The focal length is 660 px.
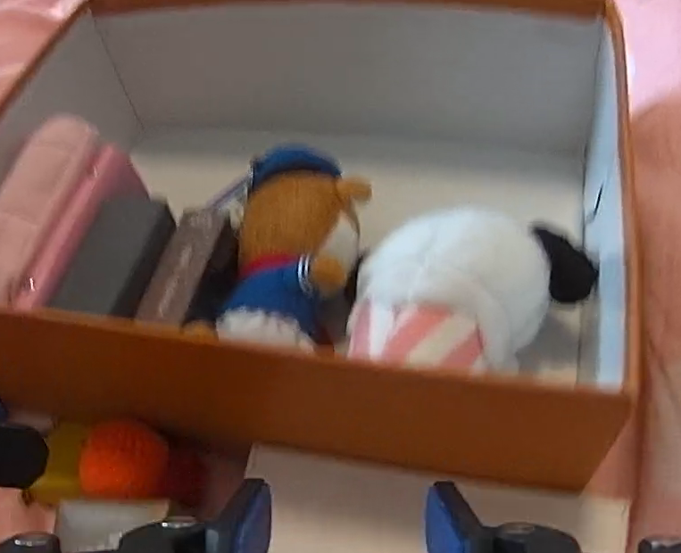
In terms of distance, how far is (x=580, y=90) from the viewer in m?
0.339

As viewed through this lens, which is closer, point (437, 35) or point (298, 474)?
point (298, 474)

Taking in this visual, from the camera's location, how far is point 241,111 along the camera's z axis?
1.374ft

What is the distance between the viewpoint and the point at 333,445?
25.2cm

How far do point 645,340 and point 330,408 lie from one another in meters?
0.139

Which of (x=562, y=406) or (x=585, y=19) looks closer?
(x=562, y=406)

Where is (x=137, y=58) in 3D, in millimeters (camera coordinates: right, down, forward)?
(-126, -139, 394)

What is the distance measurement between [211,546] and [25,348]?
0.190 m

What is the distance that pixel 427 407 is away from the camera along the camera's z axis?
207mm

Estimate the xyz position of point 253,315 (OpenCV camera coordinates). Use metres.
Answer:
(-0.036, 0.016, 0.273)

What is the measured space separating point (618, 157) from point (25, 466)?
231mm

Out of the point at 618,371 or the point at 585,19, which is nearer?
the point at 618,371

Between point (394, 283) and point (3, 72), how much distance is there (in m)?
0.316

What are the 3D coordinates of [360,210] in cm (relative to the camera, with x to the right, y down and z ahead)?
(1.1, -3.8, 37.7)

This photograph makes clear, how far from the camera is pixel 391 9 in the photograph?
33.3 centimetres

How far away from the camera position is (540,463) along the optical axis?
224 mm

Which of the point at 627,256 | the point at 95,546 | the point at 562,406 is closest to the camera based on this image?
the point at 562,406

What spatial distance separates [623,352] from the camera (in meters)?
0.191

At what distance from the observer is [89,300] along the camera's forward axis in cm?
27.2

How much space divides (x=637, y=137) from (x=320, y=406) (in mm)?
224

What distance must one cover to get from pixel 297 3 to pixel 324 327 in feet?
0.590

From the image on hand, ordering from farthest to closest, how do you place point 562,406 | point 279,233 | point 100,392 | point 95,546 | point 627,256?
point 279,233 → point 100,392 → point 95,546 → point 627,256 → point 562,406

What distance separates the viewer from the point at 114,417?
0.285 metres
